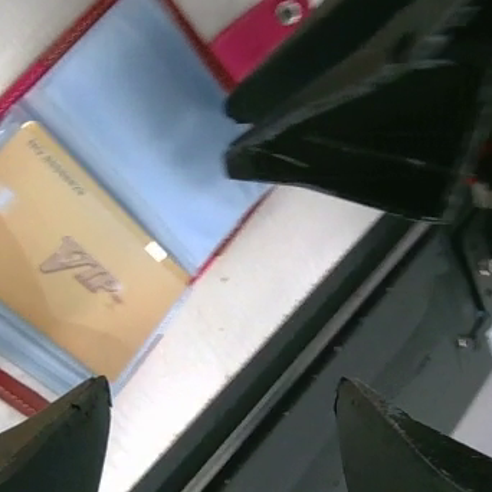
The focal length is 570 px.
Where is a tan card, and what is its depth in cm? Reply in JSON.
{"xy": [33, 230], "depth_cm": 19.6}
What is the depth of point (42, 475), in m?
0.097
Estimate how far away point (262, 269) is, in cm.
27.7
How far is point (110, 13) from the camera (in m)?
0.208
